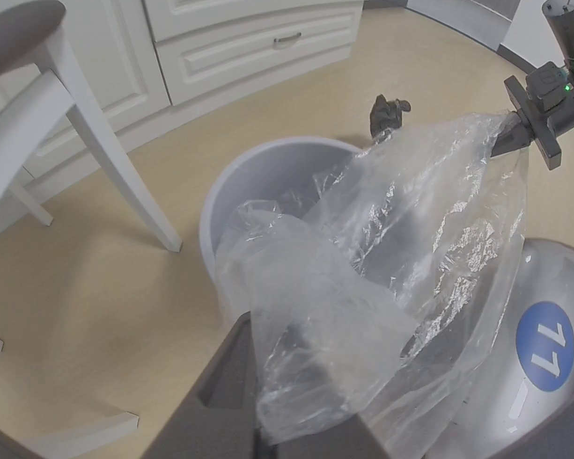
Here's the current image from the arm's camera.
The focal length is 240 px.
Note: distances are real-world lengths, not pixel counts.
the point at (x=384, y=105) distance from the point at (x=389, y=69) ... 23.3 inches.
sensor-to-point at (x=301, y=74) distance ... 30.3 inches.
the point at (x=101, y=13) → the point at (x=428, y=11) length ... 109.4 inches.
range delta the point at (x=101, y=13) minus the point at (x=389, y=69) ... -23.8 inches.
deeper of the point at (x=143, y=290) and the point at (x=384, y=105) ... The point at (x=384, y=105).
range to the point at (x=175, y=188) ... 20.4 inches.
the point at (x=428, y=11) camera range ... 62.8 inches.
